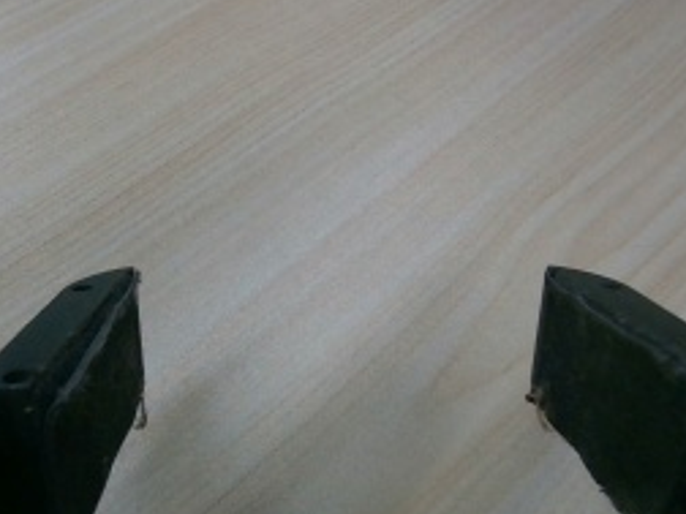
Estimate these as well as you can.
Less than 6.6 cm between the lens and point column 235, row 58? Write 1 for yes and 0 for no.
0
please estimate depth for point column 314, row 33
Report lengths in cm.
17.2 cm
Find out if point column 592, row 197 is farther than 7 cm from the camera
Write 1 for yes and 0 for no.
1
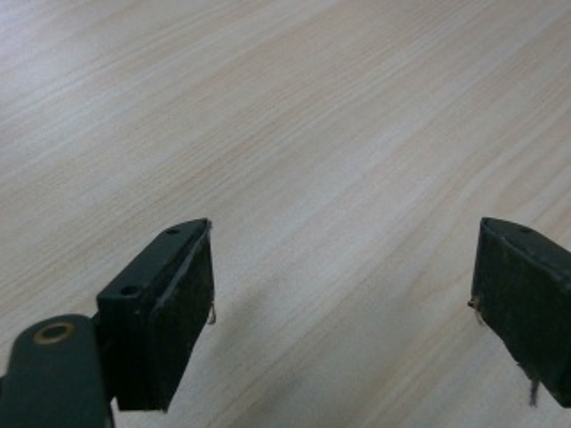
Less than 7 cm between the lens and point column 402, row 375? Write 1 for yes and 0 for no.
0
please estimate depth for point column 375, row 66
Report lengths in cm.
17.0 cm
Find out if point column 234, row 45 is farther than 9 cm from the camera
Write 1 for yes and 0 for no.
1
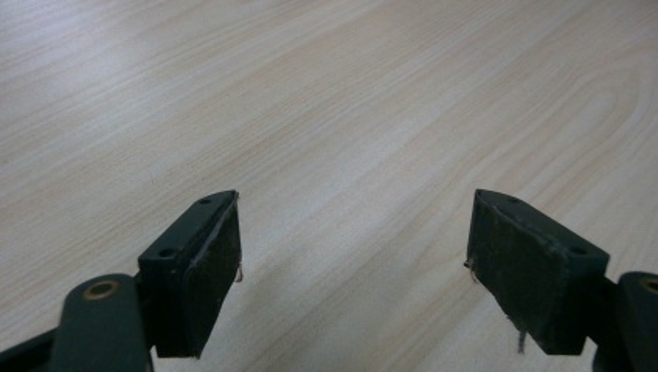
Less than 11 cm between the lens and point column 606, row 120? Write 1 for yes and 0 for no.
0
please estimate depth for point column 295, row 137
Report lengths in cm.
15.2 cm
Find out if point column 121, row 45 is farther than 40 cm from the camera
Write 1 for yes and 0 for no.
0
